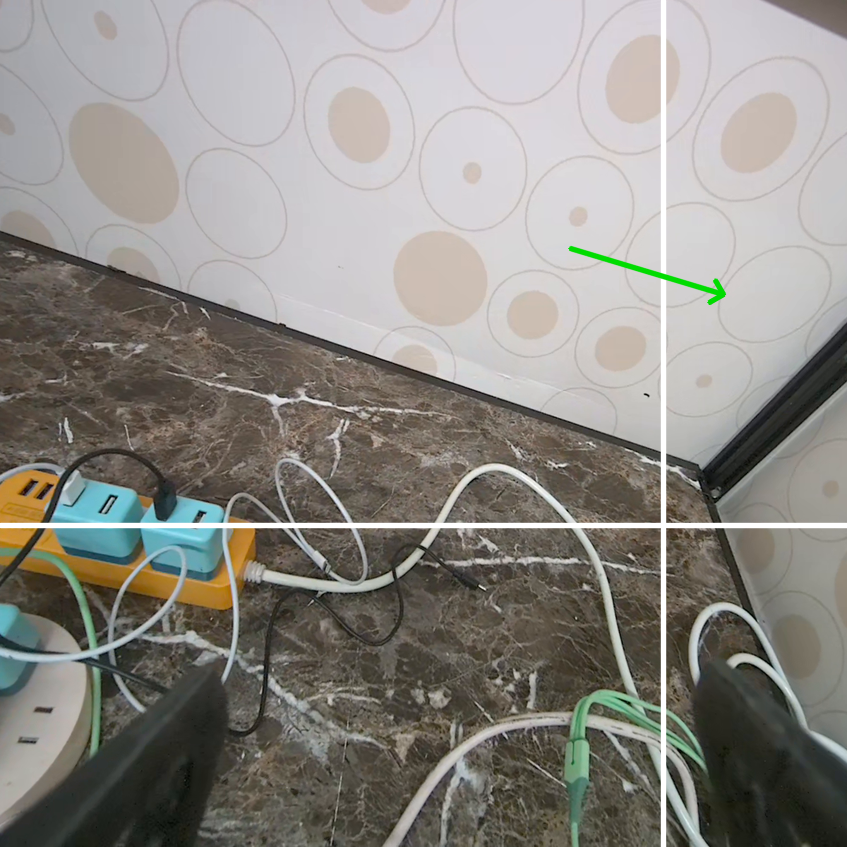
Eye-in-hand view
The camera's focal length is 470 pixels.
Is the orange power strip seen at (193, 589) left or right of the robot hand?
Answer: left
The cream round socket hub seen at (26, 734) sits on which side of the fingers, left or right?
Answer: left
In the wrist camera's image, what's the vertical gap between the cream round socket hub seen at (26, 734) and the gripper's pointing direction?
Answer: down by 0.147 meters
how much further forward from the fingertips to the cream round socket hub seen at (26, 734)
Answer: 0.083 meters
